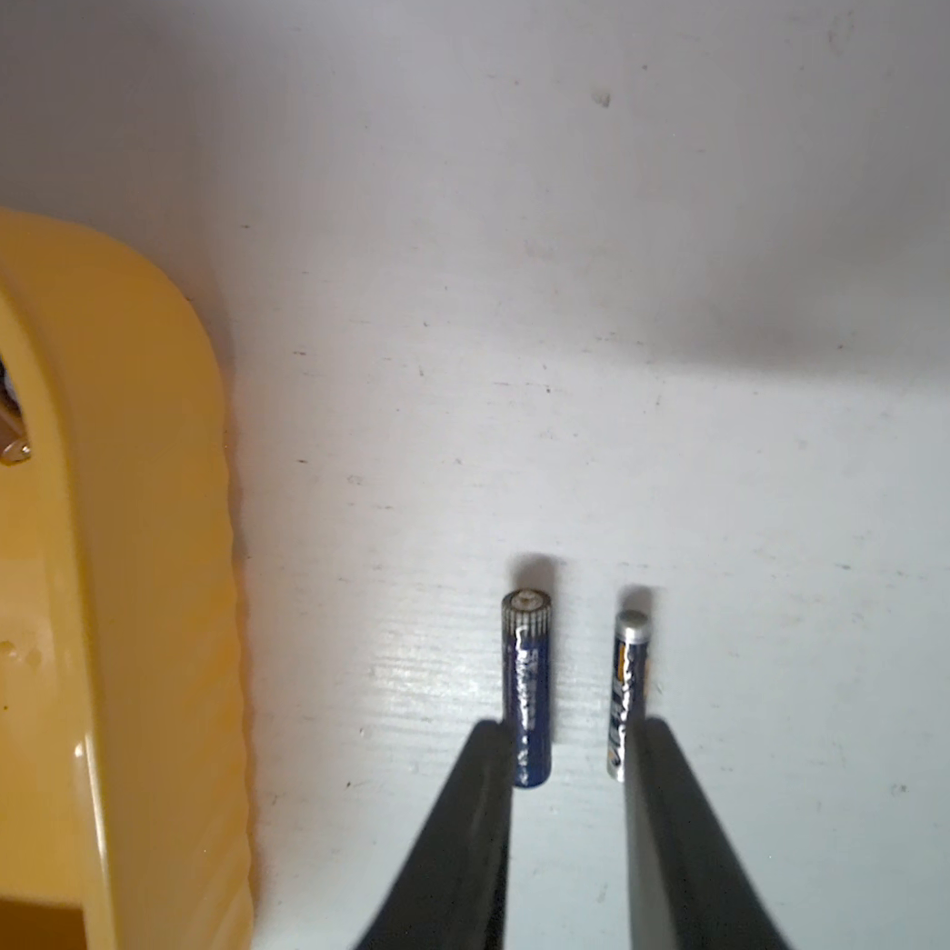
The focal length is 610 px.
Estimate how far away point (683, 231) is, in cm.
14.8
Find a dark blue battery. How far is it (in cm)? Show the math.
Position in the image: (526, 608)
Edges: (526, 588), (526, 787)
Apparent span = 787 - 588 = 199 px
Real span ≈ 5.0 cm
Depth = focal length × real span / apparent span = 610 × 5.0 / 199 = 15.3 cm
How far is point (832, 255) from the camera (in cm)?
14.6
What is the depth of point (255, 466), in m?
0.164
